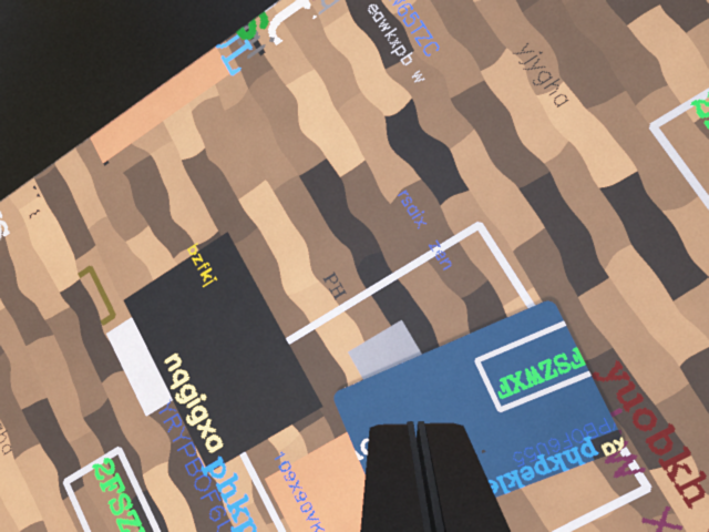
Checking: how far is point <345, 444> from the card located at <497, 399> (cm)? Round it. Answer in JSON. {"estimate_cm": 6}
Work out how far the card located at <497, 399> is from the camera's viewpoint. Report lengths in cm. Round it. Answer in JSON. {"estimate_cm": 19}
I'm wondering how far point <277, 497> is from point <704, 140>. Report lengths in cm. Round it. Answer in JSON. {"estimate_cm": 20}
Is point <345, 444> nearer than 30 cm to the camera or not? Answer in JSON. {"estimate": true}
